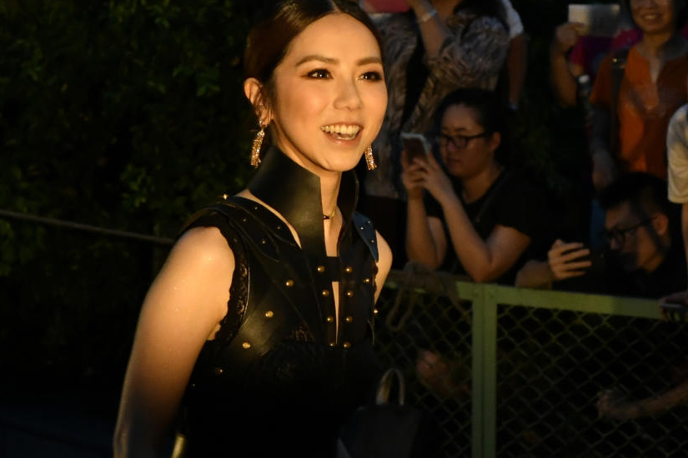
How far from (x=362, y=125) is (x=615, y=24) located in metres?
3.29

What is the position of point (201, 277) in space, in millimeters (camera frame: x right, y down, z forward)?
(-267, 91, 2435)

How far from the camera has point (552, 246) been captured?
4807mm

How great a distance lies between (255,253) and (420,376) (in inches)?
102

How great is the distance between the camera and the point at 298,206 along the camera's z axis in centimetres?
267

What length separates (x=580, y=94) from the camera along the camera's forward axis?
5.73m

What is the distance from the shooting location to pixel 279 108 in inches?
105

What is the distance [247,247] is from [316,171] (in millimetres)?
260

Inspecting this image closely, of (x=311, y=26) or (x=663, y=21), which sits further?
(x=663, y=21)

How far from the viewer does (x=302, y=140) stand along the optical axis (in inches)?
104

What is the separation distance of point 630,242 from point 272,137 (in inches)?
102

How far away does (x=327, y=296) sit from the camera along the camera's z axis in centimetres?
264

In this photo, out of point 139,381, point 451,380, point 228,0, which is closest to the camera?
point 139,381

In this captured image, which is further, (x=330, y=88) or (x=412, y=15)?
(x=412, y=15)

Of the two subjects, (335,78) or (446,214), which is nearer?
(335,78)

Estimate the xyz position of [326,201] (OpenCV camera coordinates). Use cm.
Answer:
(-4, -6, 274)

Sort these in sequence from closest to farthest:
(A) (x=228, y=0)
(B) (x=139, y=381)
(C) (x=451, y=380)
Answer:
(B) (x=139, y=381), (C) (x=451, y=380), (A) (x=228, y=0)

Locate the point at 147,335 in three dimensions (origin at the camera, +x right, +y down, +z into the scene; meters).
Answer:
(-0.37, 0.20, 2.44)

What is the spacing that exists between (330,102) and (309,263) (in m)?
0.33

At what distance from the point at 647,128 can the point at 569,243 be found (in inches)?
28.6

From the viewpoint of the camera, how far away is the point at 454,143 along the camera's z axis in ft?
17.3

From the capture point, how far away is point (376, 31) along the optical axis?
276cm

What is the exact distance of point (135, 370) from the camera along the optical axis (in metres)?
2.44
